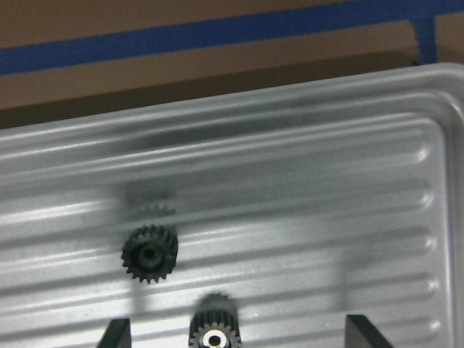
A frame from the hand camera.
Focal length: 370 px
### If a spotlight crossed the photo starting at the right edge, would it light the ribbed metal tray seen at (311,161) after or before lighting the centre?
before

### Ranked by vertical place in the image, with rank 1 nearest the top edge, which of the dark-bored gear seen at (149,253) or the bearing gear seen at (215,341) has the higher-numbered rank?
the bearing gear

